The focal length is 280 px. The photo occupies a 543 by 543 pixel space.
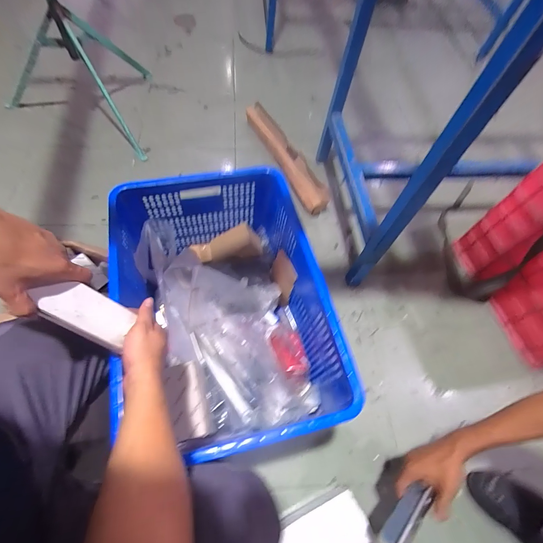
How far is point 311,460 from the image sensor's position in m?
0.68

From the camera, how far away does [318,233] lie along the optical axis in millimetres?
1072

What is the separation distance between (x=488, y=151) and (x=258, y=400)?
1.51m

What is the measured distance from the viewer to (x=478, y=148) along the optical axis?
139.9 cm

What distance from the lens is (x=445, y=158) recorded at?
0.55 metres

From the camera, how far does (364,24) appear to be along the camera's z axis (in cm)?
86.0

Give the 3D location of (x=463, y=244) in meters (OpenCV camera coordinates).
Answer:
(0.679, -0.086, 1.064)

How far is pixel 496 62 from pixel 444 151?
0.13 m

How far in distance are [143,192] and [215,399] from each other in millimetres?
534

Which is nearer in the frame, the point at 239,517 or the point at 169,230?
the point at 239,517

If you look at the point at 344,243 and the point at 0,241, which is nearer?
the point at 0,241

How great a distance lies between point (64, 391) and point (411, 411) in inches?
32.77

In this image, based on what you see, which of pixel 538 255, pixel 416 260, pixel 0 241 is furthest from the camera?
pixel 416 260

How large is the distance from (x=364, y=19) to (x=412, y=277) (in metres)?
0.76

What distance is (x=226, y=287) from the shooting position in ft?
2.38

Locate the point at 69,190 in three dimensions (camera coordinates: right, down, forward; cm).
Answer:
(-105.2, -40.6, 146.9)

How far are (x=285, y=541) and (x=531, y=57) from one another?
0.93 meters

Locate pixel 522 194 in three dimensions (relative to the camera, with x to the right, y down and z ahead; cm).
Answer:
(69.1, -20.5, 84.8)

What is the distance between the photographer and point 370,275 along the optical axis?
3.198ft

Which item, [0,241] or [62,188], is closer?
[0,241]

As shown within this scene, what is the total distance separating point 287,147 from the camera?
4.188 ft

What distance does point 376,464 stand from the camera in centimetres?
68.7

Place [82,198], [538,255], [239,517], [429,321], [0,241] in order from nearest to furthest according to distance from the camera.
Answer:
[239,517]
[0,241]
[538,255]
[429,321]
[82,198]
